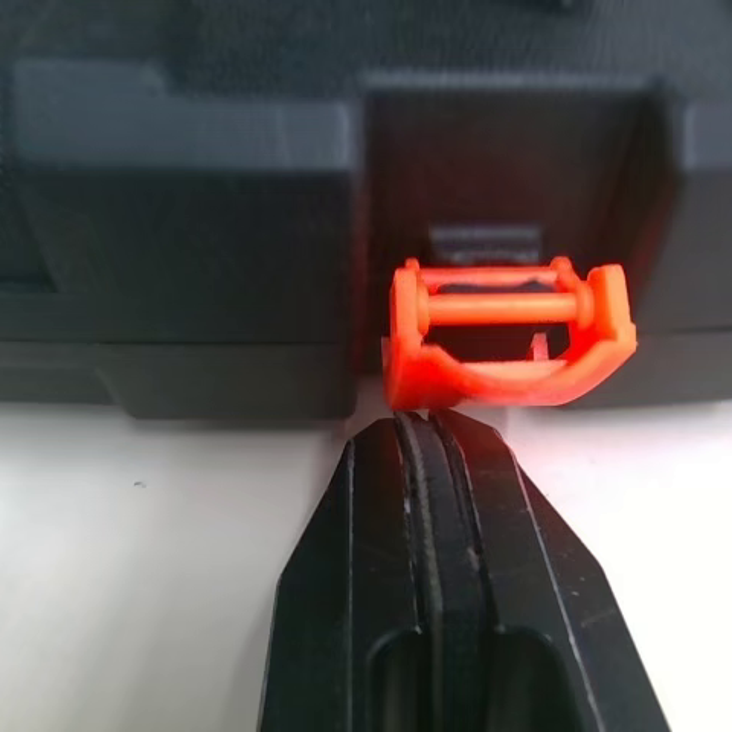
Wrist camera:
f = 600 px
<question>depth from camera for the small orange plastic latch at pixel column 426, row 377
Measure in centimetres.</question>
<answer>roughly 7 cm</answer>
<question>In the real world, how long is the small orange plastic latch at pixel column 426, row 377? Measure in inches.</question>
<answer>roughly 1 in</answer>
